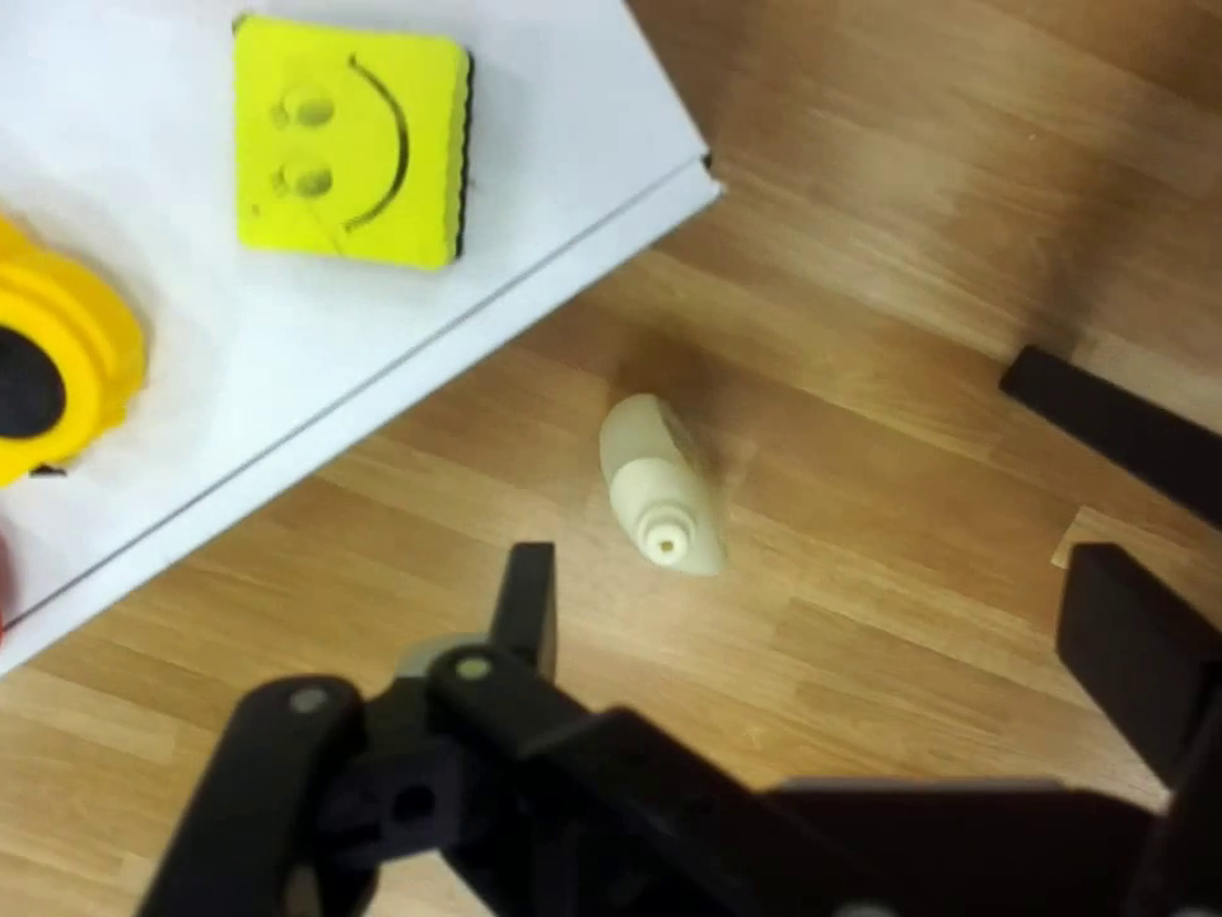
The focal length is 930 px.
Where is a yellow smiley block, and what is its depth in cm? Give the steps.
Location: (353, 97)
Edges: (235, 129), (464, 157)
Apparent size = sqrt((464 - 235)^2 + (157 - 129)^2) = 231 px
Real size ≈ 5.1 cm
Distance from the camera = focal length * real size / apparent size = 930 * 5.1 / 231 = 20.5 cm
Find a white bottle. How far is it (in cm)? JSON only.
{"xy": [658, 488], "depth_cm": 29.6}
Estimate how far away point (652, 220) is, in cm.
22.8
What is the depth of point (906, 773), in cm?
41.2
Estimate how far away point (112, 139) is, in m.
0.229
